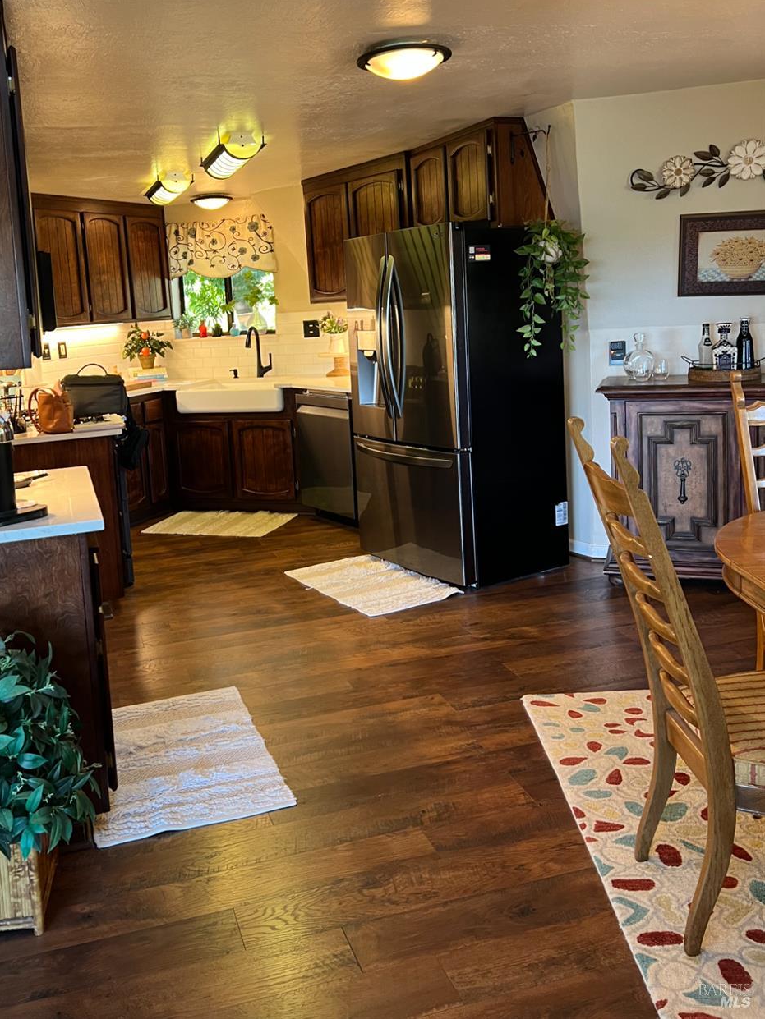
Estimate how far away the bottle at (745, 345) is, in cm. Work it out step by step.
Edge pixels: (742, 318), (747, 371)
Physical size: about 25.8 cm
Size in the image = sqrt((747 - 742)^2 + (371 - 318)^2) = 53 px
Focal length: about 930 px
Distance = focal length * physical size / size in the image = 930 * 25.8 / 53 = 452.7 cm
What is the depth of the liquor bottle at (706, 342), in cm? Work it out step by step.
Edge pixels: (705, 322), (705, 368)
Physical size: about 22.0 cm
Size in the image = 368 - 322 = 46 px
Distance = focal length * physical size / size in the image = 930 * 22.0 / 46 = 444.8 cm
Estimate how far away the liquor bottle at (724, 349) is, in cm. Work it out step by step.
Edge pixels: (724, 322), (724, 371)
Physical size: about 24.1 cm
Size in the image = 371 - 322 = 49 px
Distance = focal length * physical size / size in the image = 930 * 24.1 / 49 = 457.4 cm
